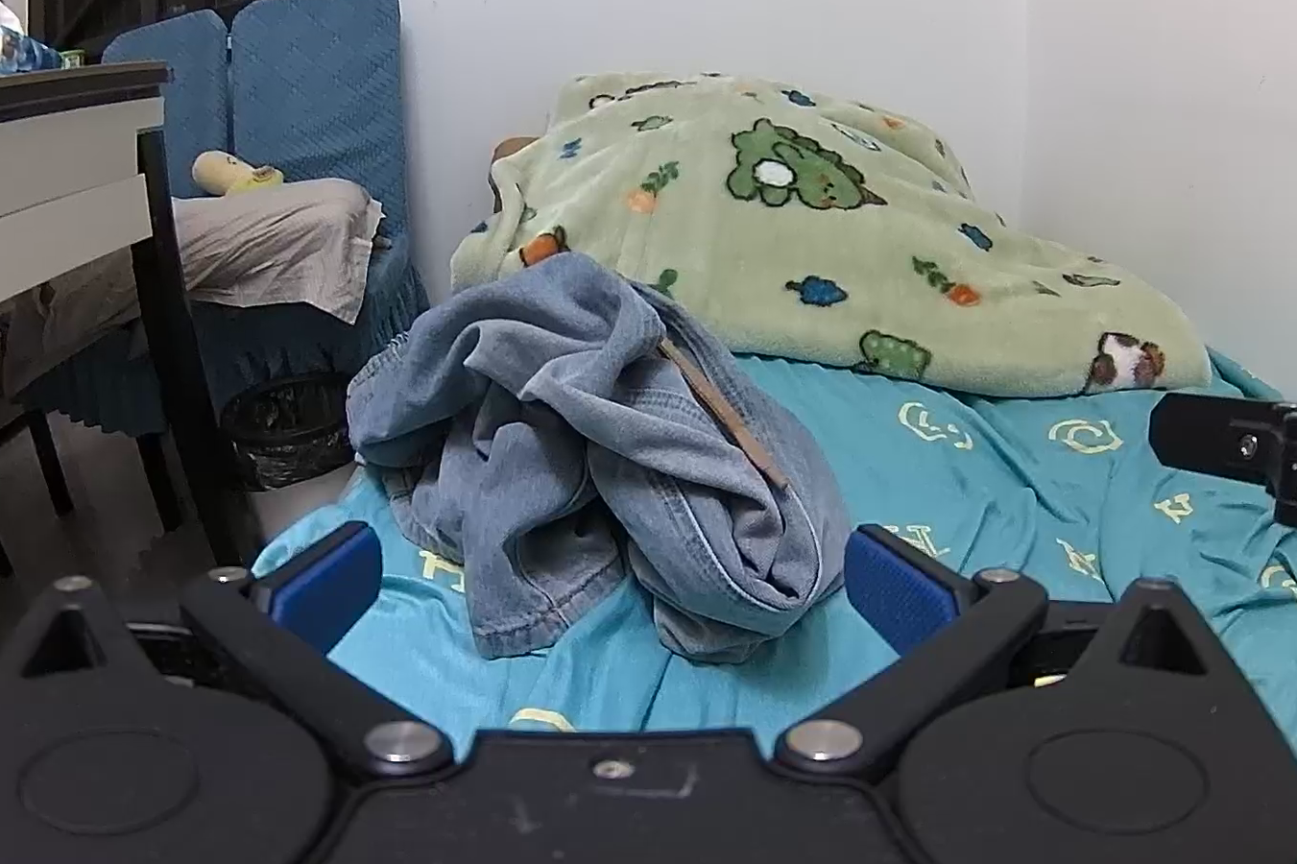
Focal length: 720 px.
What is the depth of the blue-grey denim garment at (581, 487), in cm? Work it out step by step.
Actual size ≈ 17.3 cm
Edge pixels: (462, 563), (749, 381)
Apparent size = √((749 - 462)² + (563 - 381)²) = 340 px
Depth = focal length × actual size / apparent size = 720 × 17.3 / 340 = 36.6 cm
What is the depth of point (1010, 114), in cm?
121.7
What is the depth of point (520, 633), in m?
0.334
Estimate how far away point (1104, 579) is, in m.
0.387
